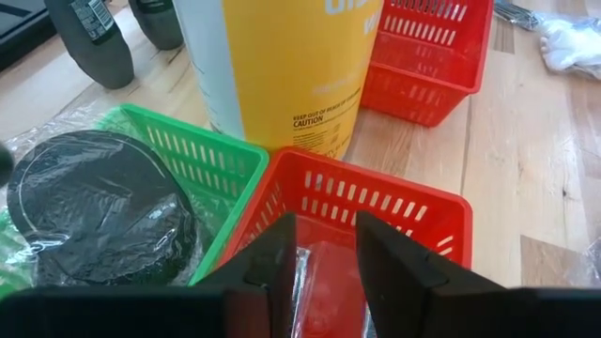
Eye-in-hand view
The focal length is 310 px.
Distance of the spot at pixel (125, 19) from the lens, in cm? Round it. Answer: 37 centimeters.
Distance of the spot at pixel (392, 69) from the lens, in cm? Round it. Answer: 23 centimeters.
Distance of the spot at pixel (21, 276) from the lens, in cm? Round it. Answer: 15 centimeters.
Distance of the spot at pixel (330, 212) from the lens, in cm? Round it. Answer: 21 centimeters.
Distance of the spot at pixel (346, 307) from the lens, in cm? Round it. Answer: 19 centimeters.
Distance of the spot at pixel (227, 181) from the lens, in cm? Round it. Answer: 21 centimeters.
